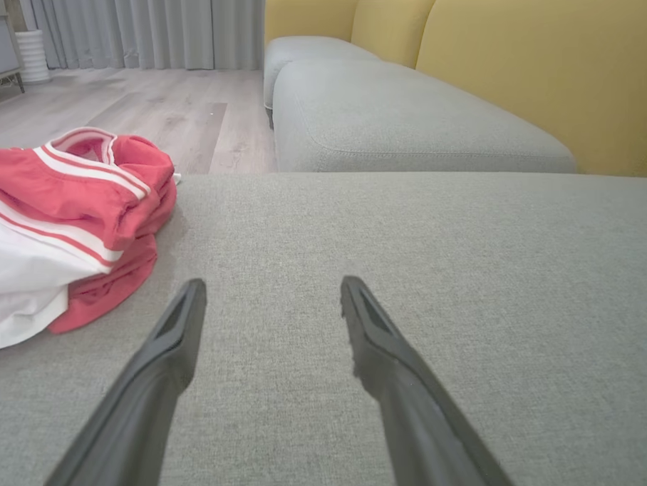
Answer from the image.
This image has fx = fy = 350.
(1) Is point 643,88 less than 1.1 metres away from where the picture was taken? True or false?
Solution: True.
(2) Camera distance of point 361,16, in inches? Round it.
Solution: It's about 94 inches away.
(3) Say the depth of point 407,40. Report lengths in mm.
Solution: Roughly 1660 millimetres from the viewpoint.
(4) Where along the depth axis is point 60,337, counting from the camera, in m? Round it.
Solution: Approximately 0.20 metres.
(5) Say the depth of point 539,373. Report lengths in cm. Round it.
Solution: Depth: 22 centimetres.
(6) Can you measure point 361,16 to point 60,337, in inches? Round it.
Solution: I get 107 inches.
